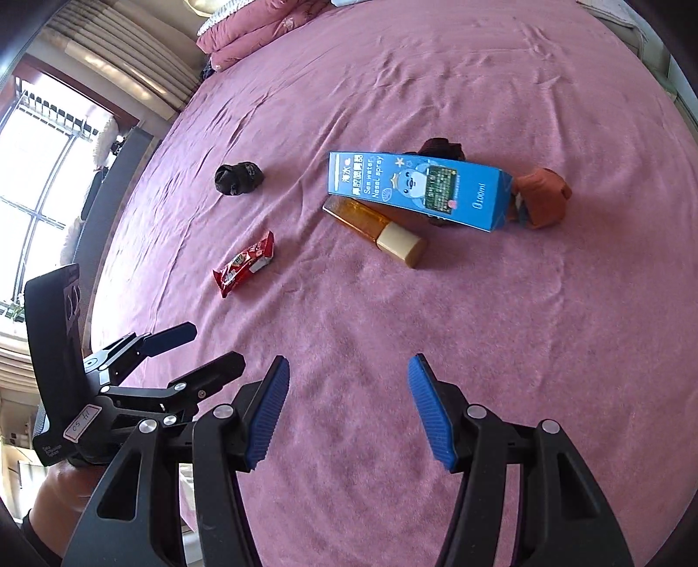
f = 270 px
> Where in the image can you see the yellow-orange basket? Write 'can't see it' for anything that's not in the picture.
can't see it
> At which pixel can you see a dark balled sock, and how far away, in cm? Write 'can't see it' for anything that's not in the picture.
(239,177), 35.9cm
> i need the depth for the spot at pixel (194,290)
40.1cm
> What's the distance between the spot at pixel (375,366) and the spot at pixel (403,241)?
11.6cm
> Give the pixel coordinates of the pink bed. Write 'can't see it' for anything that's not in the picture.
(501,327)
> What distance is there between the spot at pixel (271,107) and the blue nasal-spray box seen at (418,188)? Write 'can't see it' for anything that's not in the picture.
49.2cm
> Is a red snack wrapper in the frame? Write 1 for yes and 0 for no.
1
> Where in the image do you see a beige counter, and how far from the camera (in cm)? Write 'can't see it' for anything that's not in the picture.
can't see it
